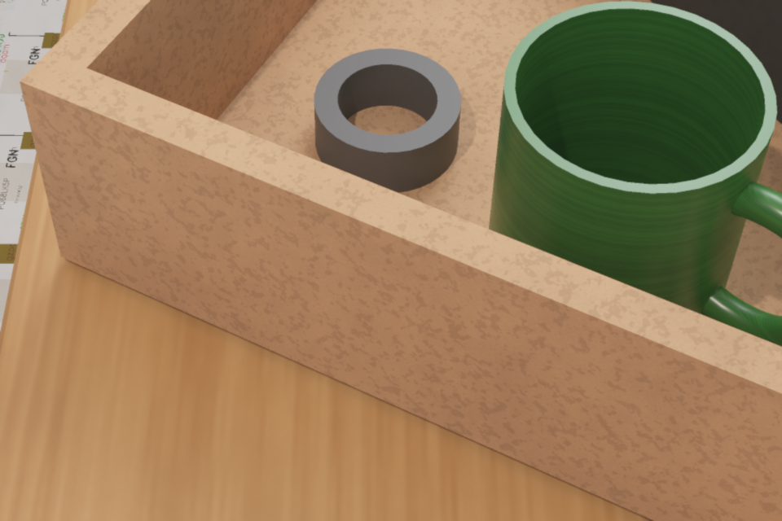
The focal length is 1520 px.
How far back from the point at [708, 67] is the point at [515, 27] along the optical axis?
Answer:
10.7 centimeters
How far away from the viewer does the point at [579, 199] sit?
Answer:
39.0 centimeters
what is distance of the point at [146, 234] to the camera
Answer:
43.7 centimeters
